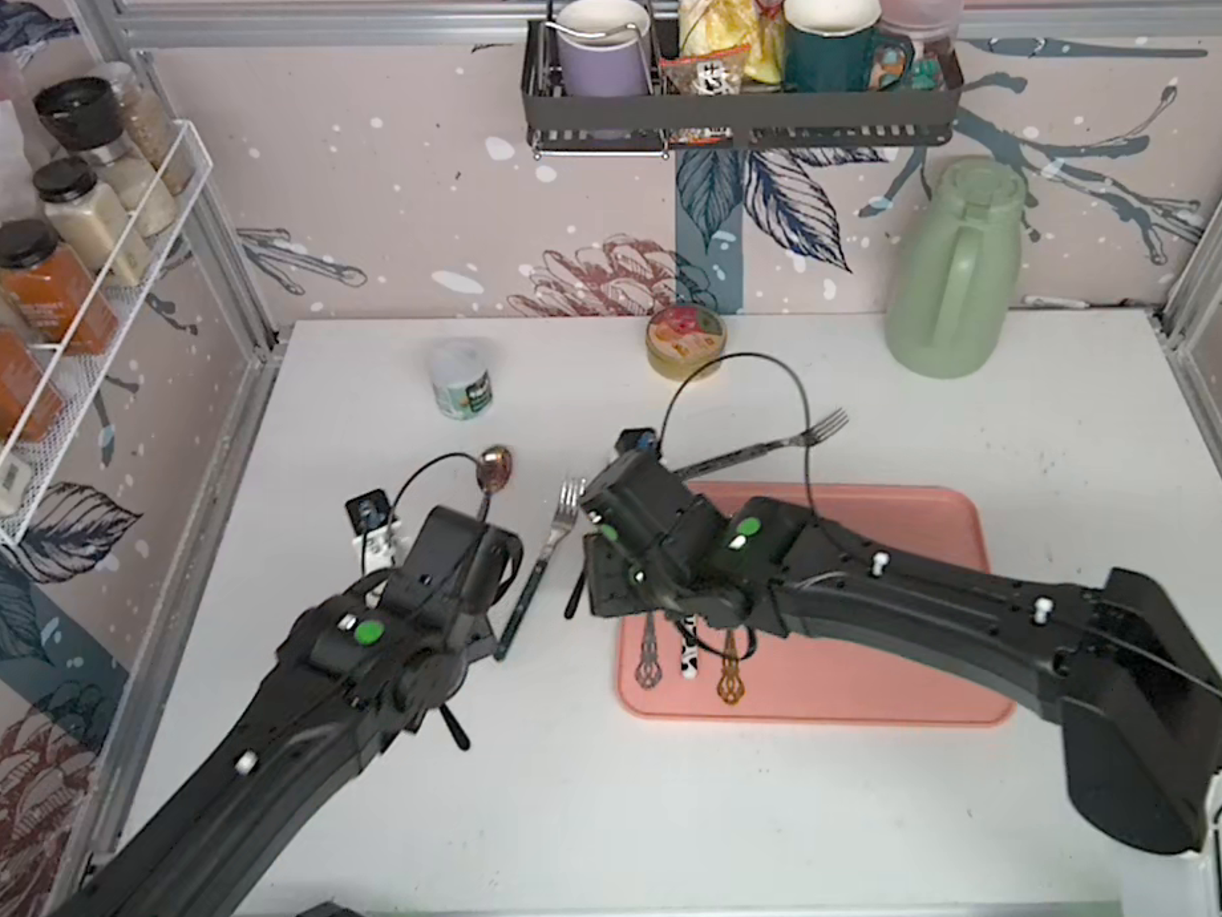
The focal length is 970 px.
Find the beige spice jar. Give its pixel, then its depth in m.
(81, 215), 0.770 m
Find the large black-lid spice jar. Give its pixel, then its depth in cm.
(83, 113), 79.6 cm
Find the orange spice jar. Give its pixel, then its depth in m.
(3, 384), 0.675 m
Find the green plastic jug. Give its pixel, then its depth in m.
(949, 299), 1.031 m
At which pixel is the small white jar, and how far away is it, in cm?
(462, 371), 111.2 cm
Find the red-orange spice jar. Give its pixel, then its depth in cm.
(52, 294), 72.2 cm
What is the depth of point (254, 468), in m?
1.109
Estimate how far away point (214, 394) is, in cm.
119.1
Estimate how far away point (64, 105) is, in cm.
80.0
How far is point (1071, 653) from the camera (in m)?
0.496
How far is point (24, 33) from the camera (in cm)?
85.1
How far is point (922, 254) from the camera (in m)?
1.081
